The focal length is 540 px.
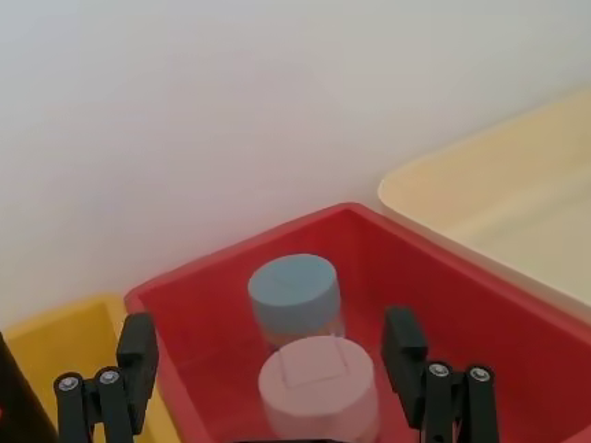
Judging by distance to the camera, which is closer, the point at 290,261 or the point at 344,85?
the point at 290,261

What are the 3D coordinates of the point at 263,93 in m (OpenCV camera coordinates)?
(-0.023, -0.090, 0.391)

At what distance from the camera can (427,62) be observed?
18.21 inches

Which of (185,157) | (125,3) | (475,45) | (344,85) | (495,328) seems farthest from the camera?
(475,45)

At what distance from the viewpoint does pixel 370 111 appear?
1.466ft

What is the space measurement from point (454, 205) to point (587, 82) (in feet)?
0.798

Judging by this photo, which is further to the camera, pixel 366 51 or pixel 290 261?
pixel 366 51

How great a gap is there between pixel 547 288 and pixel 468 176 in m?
0.215

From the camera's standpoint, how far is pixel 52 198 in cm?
33.0

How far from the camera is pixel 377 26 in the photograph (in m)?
0.426

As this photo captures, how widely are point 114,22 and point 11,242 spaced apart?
148mm

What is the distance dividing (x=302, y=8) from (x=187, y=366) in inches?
10.13

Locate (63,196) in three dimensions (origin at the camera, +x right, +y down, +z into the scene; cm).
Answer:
(-14.7, -1.6, 33.4)

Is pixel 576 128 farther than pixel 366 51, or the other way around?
pixel 576 128

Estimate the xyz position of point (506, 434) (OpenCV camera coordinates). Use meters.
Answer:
(0.106, 0.107, 0.272)

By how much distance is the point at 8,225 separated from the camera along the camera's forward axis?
1.050 ft

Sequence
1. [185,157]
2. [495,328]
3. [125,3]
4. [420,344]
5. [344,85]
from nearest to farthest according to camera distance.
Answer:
[420,344] → [495,328] → [125,3] → [185,157] → [344,85]

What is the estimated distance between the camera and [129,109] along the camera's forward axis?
0.342 meters

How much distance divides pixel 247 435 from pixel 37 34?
25.5cm

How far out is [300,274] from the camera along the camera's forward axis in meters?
0.286

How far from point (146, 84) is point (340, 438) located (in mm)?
248

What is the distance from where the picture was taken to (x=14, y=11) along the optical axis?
11.48 inches

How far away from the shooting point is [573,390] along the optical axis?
9.54 inches
